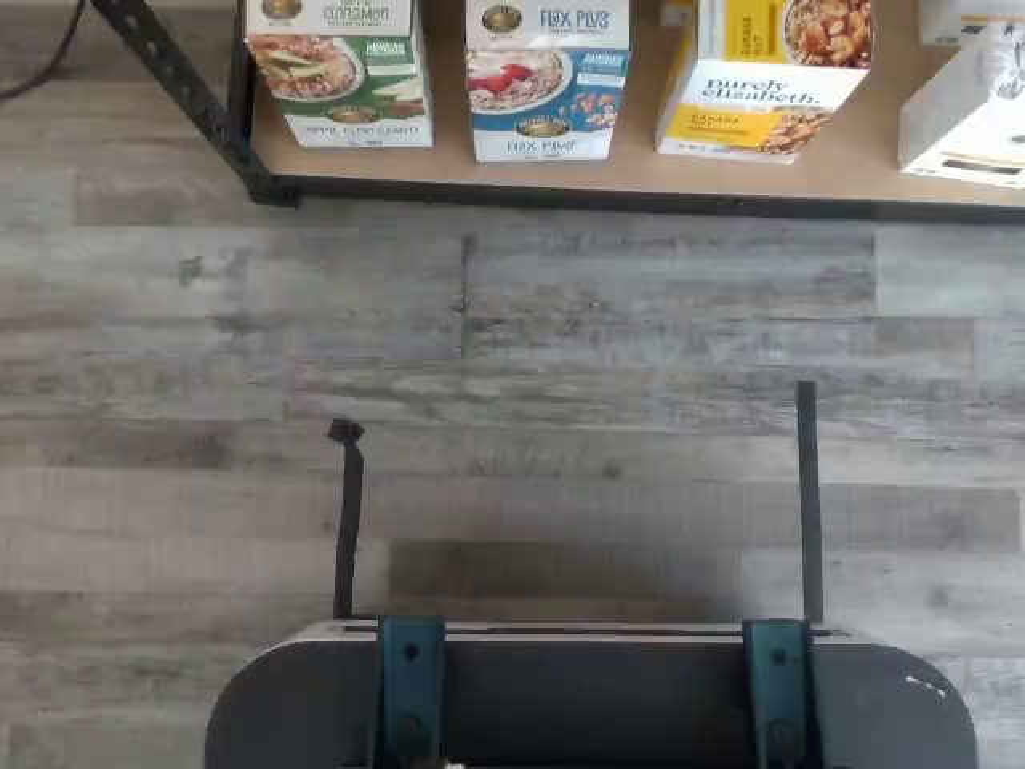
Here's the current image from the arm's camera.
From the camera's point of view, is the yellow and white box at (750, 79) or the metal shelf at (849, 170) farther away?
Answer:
The metal shelf is the more distant one.
